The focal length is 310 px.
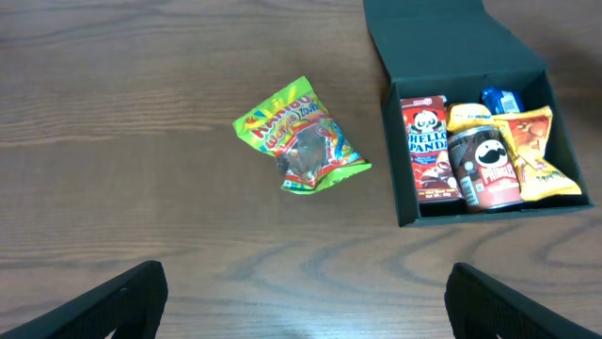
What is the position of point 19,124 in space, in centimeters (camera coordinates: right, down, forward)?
(-47.9, -7.5, 51.1)

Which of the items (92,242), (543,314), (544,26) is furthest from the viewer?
(544,26)

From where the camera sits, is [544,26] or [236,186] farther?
[544,26]

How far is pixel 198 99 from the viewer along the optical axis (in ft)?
1.64

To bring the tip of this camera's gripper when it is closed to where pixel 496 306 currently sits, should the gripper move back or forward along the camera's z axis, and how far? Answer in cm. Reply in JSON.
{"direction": "back", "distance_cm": 2.4}

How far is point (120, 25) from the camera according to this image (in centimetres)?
55.6

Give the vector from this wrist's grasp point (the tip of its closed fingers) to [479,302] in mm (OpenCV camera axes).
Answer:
(46, 0, -18)

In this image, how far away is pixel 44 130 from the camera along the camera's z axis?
1.655ft

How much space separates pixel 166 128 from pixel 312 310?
1.158 ft

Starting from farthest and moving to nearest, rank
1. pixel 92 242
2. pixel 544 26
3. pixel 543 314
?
pixel 544 26 > pixel 92 242 > pixel 543 314

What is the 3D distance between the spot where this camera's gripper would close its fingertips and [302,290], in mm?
335

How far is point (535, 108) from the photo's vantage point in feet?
1.32

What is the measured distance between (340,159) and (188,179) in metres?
0.23

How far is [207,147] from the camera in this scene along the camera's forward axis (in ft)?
1.56

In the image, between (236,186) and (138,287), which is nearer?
(138,287)

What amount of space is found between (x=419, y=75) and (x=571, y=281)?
1.074 feet

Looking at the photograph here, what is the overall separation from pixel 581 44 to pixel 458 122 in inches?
11.23

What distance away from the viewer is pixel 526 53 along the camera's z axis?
409 millimetres

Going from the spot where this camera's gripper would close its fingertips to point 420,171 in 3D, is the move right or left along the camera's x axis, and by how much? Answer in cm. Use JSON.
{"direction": "right", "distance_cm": 15.2}

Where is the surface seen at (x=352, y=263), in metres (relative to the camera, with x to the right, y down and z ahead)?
(0.067, 0.126, 0.411)

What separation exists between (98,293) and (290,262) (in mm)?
362

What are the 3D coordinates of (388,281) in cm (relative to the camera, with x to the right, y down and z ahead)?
(11.4, 14.7, 40.2)

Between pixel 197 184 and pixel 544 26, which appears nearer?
pixel 197 184

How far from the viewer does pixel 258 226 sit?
1.423 feet

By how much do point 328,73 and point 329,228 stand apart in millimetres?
247

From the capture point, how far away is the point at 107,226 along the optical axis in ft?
1.48

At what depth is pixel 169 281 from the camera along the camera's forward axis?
42.1cm
